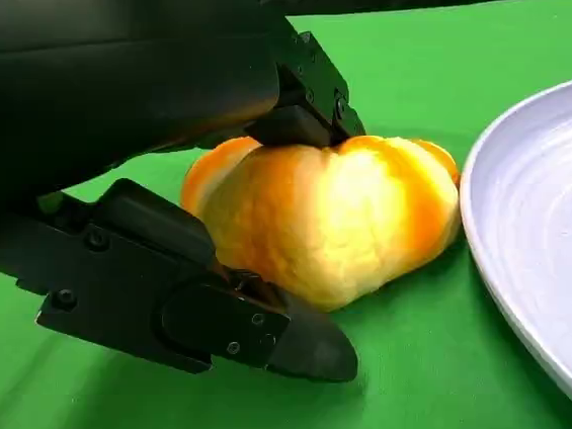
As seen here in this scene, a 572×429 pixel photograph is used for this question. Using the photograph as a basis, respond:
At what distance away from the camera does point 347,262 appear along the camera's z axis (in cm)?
12.1

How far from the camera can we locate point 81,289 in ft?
0.246

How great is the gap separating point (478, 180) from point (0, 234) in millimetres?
142

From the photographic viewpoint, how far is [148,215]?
81mm

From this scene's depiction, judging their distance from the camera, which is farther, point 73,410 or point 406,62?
point 406,62

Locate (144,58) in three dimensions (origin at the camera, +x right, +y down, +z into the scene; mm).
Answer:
(-23, -26, 65)

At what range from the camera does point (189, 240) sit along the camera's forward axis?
0.279ft

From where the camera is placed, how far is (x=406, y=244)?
0.126 metres

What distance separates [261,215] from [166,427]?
0.241ft

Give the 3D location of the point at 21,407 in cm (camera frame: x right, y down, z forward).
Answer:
(-9.4, 6.9, 13.9)

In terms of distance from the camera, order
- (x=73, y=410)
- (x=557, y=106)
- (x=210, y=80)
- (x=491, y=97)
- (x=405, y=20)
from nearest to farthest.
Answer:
(x=210, y=80) < (x=73, y=410) < (x=557, y=106) < (x=491, y=97) < (x=405, y=20)

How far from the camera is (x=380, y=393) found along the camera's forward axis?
0.388ft

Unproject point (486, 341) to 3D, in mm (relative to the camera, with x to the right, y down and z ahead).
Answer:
(63, 40, 124)

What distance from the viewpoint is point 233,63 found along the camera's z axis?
0.258 ft

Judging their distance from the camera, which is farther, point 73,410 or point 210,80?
point 73,410

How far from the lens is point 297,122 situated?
0.390 ft

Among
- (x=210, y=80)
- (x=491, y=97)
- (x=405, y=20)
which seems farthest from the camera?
(x=405, y=20)

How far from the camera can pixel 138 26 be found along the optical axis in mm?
64

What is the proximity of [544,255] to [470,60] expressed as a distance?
205 mm

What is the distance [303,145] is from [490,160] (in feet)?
0.256

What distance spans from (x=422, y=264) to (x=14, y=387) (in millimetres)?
156

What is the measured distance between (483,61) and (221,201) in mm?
247
